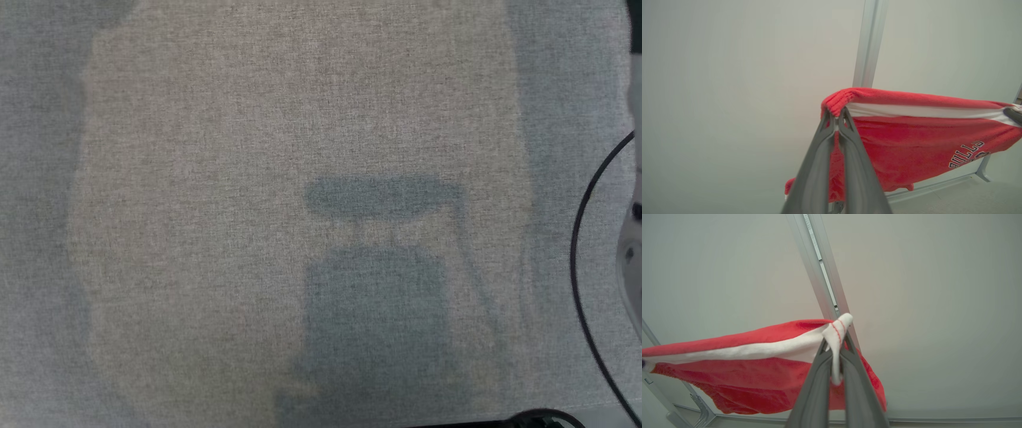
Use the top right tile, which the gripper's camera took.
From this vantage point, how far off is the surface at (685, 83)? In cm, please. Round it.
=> 25 cm
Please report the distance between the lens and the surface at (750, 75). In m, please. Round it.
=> 0.28 m
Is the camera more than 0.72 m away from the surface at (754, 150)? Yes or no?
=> No
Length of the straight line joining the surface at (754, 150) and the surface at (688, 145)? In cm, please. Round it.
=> 13 cm
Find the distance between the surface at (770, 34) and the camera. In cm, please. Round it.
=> 28 cm
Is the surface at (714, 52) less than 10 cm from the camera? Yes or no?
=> No
